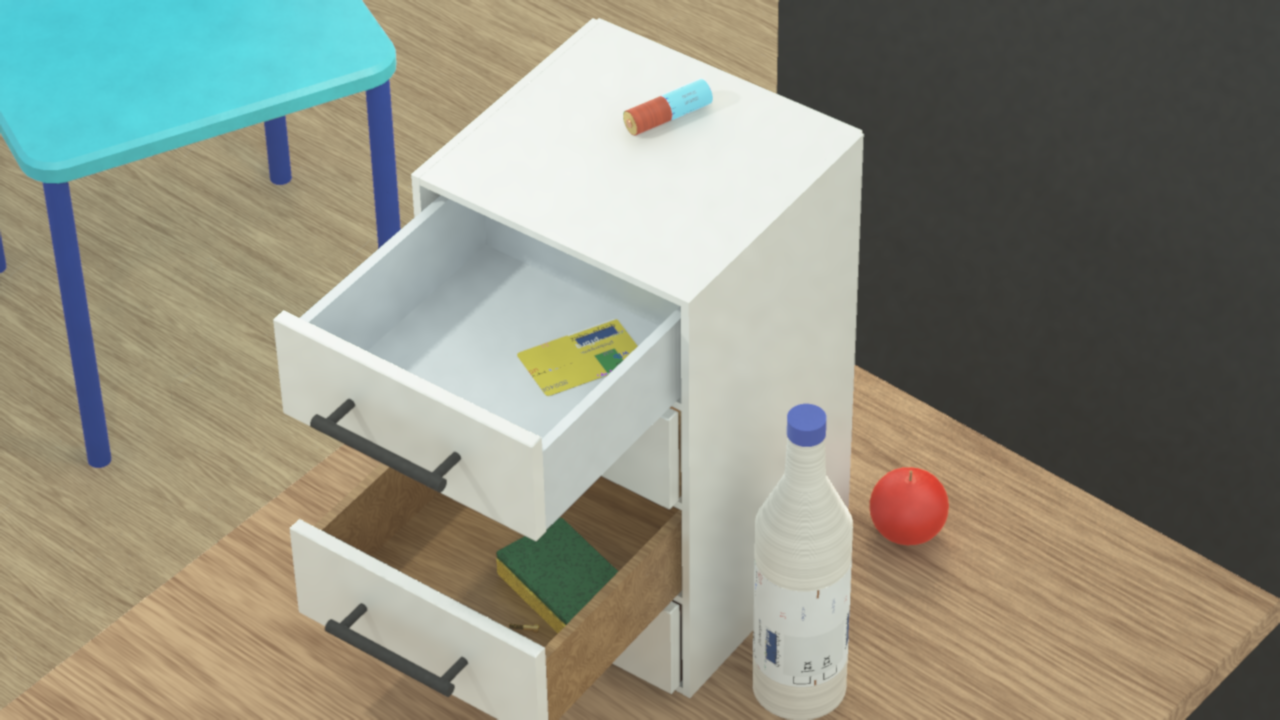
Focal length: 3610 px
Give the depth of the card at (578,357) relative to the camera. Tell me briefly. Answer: Seen from the camera, the card at (578,357) lies at a depth of 2.73 metres.
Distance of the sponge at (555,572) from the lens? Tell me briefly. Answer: Looking through the camera, the sponge at (555,572) is about 2.83 metres away.
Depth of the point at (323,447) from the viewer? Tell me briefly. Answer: The camera sees the point at (323,447) at a depth of 4.22 metres.
